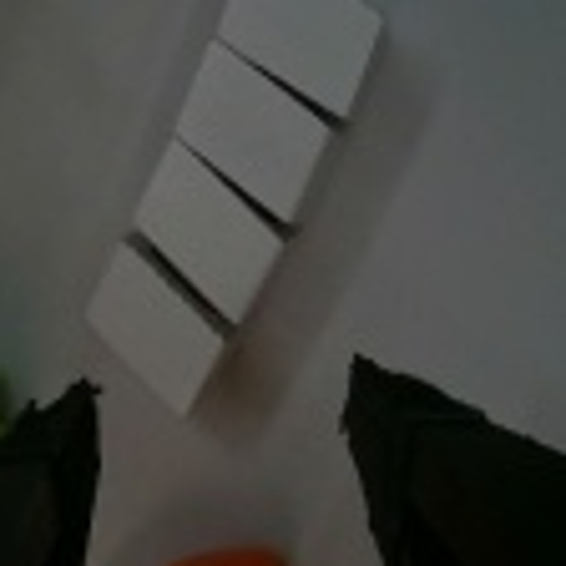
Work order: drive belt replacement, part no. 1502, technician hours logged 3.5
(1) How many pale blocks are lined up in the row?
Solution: Four blocks.
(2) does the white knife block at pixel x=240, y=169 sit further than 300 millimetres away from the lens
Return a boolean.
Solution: false
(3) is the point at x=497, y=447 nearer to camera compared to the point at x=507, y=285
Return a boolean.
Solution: true
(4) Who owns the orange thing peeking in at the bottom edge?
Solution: I can't tell who owns it from the photo.
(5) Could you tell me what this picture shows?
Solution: A dim, blurry close-up looks down at a row of pale rectangular blocks on a light surface, with dark gripper fingers at the lower edges and a bit of orange at the bottom.
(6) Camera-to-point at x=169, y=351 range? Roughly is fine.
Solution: roughly 213 millimetres
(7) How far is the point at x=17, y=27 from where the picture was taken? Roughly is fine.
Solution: roughly 251 millimetres
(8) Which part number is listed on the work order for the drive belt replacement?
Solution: The part number listed is 1502.
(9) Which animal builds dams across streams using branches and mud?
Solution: The beaver.
